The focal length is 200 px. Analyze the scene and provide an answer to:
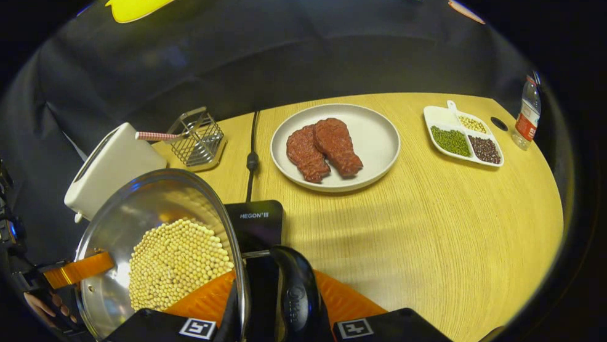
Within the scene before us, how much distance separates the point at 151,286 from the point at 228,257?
12.2 centimetres

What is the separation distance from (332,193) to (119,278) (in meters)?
0.339

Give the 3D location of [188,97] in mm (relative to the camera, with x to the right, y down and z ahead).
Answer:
(-291, -231, 425)

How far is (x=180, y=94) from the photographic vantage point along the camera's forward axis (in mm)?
414

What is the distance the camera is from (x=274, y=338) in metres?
0.106

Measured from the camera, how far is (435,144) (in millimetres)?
272

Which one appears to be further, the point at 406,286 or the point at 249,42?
the point at 249,42

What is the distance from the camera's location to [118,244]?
160mm

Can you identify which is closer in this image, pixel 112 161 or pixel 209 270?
pixel 209 270

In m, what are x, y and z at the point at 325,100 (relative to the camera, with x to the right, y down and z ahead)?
(0.057, -0.192, 0.451)

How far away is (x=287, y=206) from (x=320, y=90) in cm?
33.9

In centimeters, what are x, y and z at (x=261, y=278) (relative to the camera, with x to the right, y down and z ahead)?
(-3.5, 10.7, 14.9)

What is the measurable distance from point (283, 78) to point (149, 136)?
12.76 inches

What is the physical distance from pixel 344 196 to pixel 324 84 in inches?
12.80

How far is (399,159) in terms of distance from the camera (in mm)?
290

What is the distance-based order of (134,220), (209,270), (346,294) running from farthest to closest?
(134,220)
(209,270)
(346,294)

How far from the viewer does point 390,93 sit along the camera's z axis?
1.414 ft

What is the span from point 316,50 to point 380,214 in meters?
0.395

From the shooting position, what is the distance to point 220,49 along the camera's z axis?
1.121 feet

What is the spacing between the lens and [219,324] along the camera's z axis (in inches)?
2.26

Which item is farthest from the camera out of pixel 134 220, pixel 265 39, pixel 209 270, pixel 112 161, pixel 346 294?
pixel 265 39

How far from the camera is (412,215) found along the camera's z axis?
22.4 cm

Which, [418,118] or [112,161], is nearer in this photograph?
[112,161]
